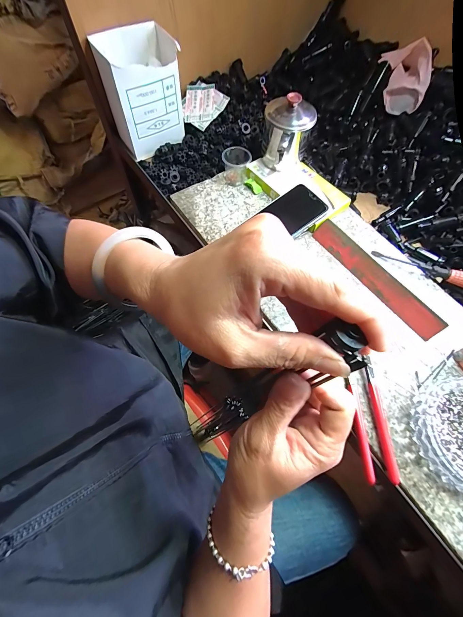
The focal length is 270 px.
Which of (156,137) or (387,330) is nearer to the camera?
(387,330)

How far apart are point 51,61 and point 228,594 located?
1121mm

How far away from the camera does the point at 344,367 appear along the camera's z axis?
127 millimetres

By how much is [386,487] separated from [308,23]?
1.33 meters

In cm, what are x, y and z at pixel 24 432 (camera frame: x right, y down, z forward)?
(-14.5, 8.7, 18.6)

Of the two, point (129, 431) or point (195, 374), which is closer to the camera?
point (129, 431)

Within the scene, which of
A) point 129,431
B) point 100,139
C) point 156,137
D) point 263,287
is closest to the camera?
point 263,287

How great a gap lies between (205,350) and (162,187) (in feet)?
1.52

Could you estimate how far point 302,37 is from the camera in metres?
0.66

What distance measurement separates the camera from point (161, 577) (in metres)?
0.20

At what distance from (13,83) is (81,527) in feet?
3.33

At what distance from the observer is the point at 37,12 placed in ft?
2.09

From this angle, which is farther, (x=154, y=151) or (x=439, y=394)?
(x=154, y=151)

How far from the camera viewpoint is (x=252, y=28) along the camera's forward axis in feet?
1.97

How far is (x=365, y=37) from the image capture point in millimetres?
620

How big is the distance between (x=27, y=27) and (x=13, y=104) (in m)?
0.21

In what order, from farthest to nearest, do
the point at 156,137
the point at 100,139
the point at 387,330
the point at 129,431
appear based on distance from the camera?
1. the point at 100,139
2. the point at 156,137
3. the point at 387,330
4. the point at 129,431

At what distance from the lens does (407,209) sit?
48.7cm

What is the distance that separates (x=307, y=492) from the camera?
16.90 inches

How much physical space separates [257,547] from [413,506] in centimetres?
21.7

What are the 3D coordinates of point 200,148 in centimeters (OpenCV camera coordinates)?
(-6.1, -31.5, 52.4)

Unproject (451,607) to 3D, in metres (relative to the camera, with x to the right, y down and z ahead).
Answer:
(0.560, 0.763, 0.677)

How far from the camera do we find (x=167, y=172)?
50.4 cm
